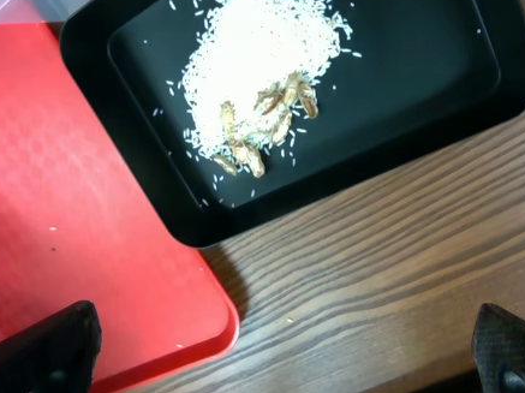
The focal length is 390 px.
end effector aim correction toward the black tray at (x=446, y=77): Right 4.3 inches and up 0.9 inches
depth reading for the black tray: 10.4 inches
